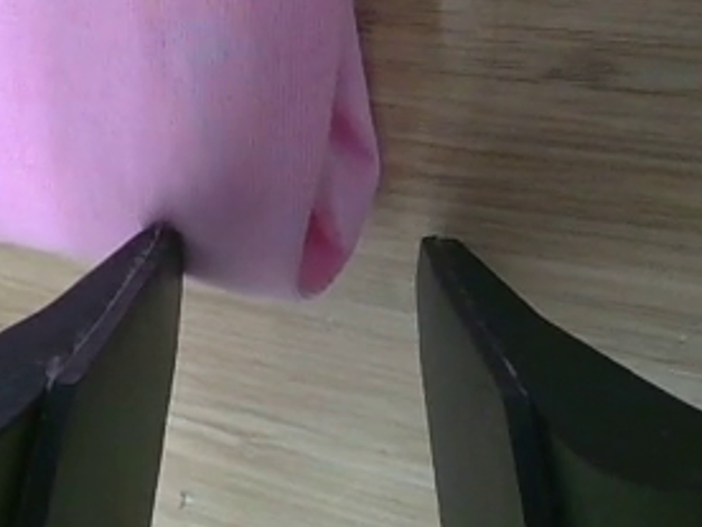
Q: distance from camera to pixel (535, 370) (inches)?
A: Around 3.7 in
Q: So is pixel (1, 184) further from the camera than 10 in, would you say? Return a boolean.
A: False
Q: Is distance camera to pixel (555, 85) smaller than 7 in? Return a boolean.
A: True
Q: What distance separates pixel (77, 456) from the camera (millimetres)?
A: Around 86 mm
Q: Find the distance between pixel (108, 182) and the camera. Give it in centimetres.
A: Around 15.5 cm
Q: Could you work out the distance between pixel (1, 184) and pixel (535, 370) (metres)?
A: Around 0.106 m
